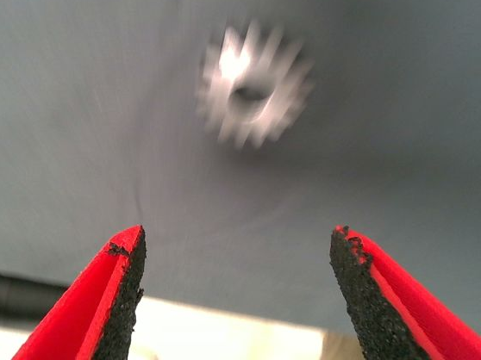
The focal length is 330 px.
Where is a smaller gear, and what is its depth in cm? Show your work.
Position in the image: (253, 89)
Opposite edges: (202, 71), (304, 101)
Size in the image = sqrt((304 - 202)^2 + (101 - 71)^2) = 106 px
Real size ≈ 4.6 cm
Distance = focal length * real size / size in the image = 330 * 4.6 / 106 = 14.3 cm
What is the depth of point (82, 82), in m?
0.147
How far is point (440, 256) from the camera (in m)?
0.194
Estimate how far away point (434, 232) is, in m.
0.184
